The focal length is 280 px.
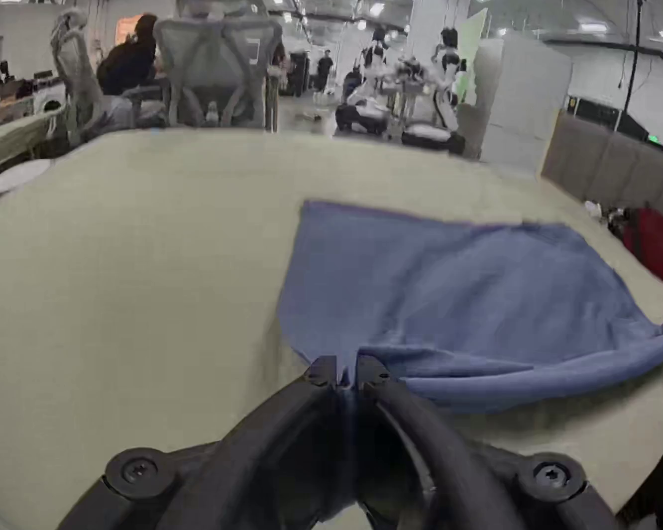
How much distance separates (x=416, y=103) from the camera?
3346mm

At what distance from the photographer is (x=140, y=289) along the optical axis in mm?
266

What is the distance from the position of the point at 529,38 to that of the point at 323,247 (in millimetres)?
3620

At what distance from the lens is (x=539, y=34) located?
14.989 feet

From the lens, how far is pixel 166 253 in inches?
12.66

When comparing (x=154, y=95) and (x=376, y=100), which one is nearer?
(x=154, y=95)

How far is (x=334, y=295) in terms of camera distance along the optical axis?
0.296 meters

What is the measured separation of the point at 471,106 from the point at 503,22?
5316 millimetres

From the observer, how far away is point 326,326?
0.261 m

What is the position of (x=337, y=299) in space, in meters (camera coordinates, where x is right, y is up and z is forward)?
(0.006, -0.036, 0.292)

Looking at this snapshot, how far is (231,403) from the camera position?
19.2cm

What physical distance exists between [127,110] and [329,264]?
1.548 m

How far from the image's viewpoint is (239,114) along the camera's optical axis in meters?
1.134

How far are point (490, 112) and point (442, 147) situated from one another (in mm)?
752

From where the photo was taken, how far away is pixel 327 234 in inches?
15.50

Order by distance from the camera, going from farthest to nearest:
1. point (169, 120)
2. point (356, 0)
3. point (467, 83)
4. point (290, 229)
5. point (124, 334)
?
point (356, 0)
point (467, 83)
point (169, 120)
point (290, 229)
point (124, 334)

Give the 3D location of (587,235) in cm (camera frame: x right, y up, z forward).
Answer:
(71.8, 6.6, 57.8)

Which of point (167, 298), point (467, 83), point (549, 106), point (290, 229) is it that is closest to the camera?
point (167, 298)

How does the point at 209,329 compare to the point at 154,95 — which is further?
the point at 154,95

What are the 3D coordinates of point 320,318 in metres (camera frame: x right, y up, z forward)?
(-0.011, -0.051, 0.269)

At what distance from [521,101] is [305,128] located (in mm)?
2765

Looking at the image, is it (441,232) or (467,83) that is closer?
(441,232)

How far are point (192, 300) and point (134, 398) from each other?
11.8cm
